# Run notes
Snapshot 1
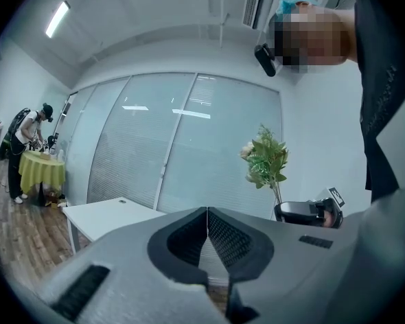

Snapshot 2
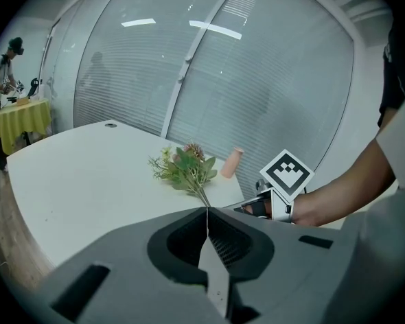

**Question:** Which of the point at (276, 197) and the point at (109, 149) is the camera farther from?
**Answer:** the point at (109, 149)

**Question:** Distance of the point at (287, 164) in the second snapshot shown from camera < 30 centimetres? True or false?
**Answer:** true

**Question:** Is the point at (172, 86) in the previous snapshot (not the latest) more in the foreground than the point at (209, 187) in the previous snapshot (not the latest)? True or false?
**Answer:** false

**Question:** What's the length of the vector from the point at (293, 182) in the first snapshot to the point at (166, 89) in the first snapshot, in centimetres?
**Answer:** ~169.9 centimetres

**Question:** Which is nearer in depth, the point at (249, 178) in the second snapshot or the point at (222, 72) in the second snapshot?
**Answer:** the point at (222, 72) in the second snapshot

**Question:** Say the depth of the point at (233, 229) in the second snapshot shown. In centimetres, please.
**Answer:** ~6.8 centimetres

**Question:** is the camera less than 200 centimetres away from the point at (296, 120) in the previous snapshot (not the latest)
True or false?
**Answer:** true

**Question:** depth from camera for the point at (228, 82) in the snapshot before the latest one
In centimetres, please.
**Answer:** ~100.1 centimetres

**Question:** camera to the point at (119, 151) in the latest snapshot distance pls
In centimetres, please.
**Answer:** ~31.4 centimetres

